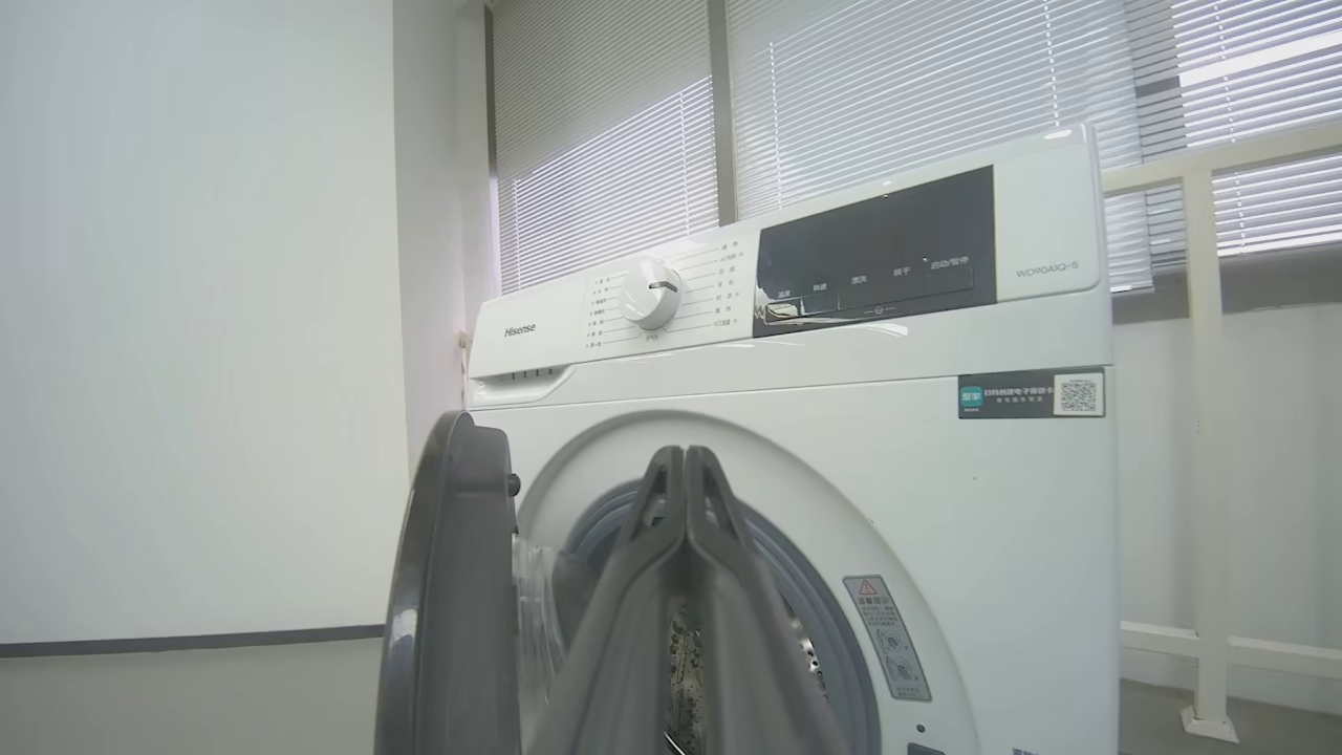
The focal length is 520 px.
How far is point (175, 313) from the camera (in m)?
1.583
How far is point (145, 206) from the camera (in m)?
1.413
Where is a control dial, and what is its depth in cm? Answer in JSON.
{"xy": [651, 294], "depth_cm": 44.1}
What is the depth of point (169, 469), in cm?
167.1
